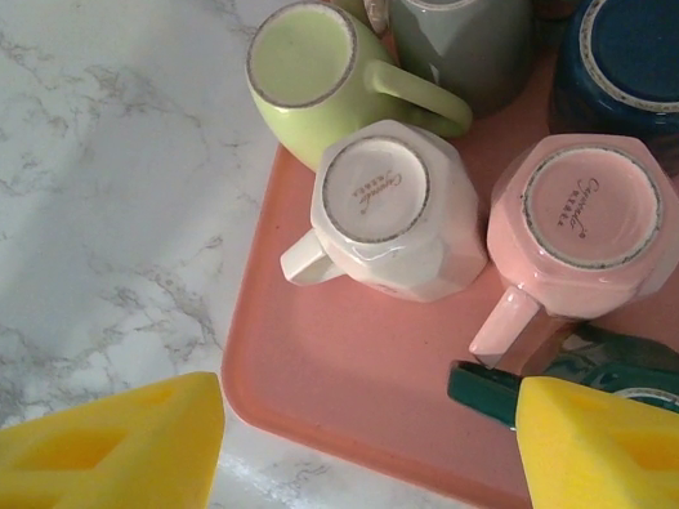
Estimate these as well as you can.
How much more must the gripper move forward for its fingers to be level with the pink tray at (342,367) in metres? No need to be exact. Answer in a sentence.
Projected onto the approach axis, the distance from the fingertips to the pink tray at (342,367) comes to 0.17m.

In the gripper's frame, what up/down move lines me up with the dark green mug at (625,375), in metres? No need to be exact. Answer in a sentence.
The TCP, moving up or down in the gripper's own frame to center on the dark green mug at (625,375), needs to go 0.05m down.

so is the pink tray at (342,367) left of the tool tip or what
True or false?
true

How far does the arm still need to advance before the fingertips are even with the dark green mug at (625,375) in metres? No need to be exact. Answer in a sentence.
The gripper's remaining advance to be level with the dark green mug at (625,375) is 0.06m.

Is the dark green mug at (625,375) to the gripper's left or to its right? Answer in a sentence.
To line up with the dark green mug at (625,375), the gripper must shift right.

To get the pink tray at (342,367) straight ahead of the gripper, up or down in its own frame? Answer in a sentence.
To aim directly at the pink tray at (342,367), the end effector must shift, in its own frame, down.

